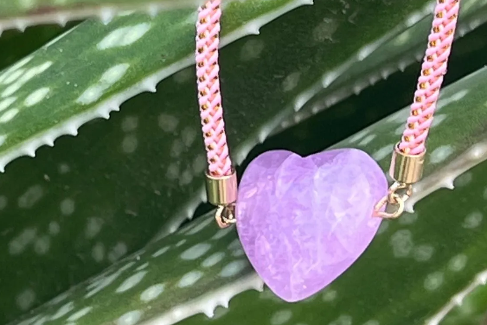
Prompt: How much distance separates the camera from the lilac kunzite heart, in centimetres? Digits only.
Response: 17.2

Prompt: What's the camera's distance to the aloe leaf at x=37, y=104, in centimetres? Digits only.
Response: 16.0

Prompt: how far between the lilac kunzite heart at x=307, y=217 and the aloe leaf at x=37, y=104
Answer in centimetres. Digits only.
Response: 3.4

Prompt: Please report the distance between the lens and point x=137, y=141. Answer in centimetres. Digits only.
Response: 18.6

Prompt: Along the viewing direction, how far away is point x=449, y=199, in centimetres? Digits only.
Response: 17.6

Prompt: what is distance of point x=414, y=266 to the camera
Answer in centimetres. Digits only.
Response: 17.7

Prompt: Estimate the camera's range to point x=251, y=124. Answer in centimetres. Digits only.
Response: 18.2

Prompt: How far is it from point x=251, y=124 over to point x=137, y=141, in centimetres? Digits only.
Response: 1.5

